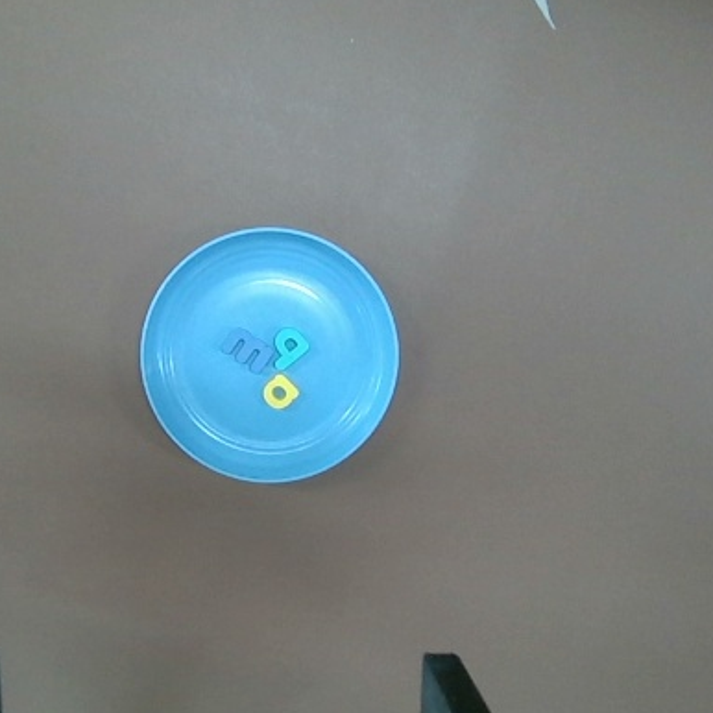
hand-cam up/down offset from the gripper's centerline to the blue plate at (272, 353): 6.3 cm up
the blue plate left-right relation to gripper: right
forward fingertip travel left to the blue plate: 40.6 cm
